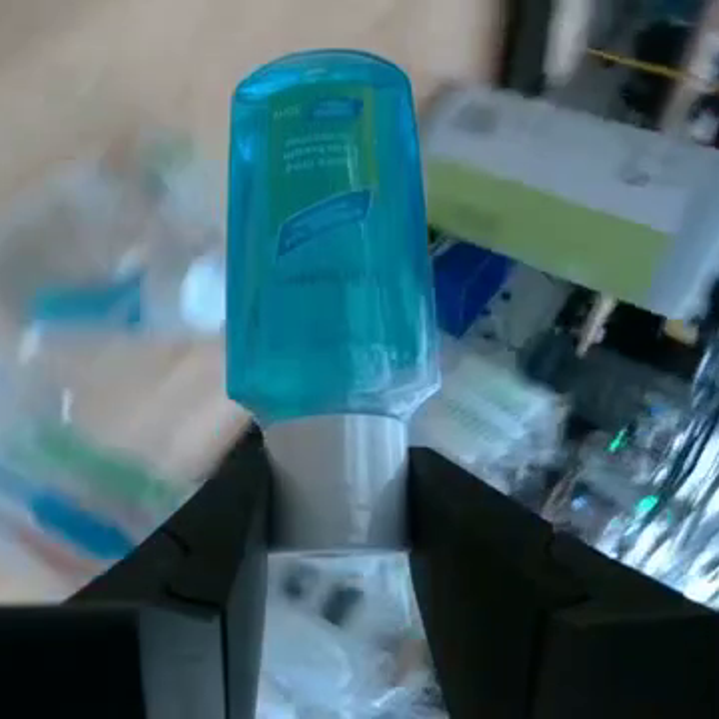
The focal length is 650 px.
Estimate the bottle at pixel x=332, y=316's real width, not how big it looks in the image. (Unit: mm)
31 millimetres.
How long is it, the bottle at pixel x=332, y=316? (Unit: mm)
76 millimetres.
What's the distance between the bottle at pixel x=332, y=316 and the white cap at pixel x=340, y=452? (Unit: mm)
20 millimetres.
